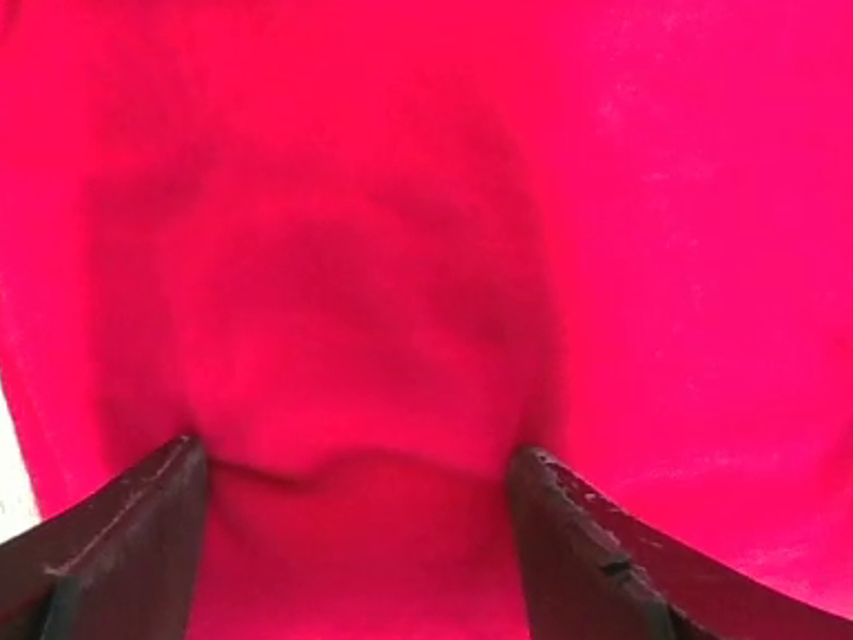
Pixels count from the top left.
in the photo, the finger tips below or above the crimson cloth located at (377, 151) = Below
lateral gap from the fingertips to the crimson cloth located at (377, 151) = Right: 0.3 cm
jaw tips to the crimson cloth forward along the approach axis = 2.6 cm
